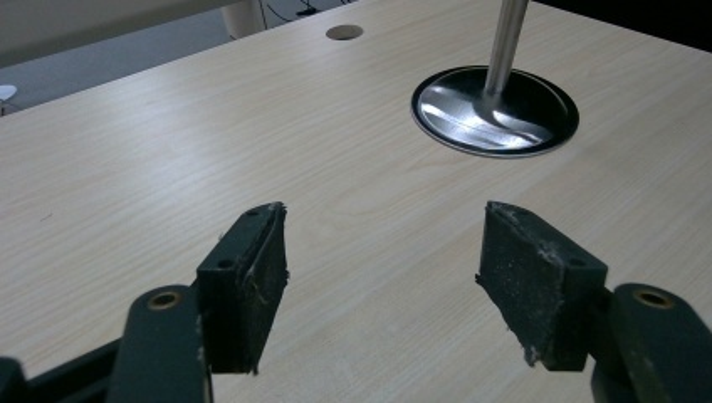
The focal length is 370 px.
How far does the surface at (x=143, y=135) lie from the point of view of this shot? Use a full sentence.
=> The surface at (x=143, y=135) is at a depth of 0.348m.
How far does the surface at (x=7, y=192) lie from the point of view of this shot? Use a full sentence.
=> The surface at (x=7, y=192) is at a depth of 0.302m.
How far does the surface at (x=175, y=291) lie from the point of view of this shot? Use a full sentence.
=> The surface at (x=175, y=291) is at a depth of 0.067m.
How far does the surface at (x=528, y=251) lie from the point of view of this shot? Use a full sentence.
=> The surface at (x=528, y=251) is at a depth of 0.079m.
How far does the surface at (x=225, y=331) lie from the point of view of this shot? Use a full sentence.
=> The surface at (x=225, y=331) is at a depth of 0.069m.
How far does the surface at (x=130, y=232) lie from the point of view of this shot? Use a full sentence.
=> The surface at (x=130, y=232) is at a depth of 0.265m.
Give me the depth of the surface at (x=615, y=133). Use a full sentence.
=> Measured from the camera, the surface at (x=615, y=133) is 0.312m away.
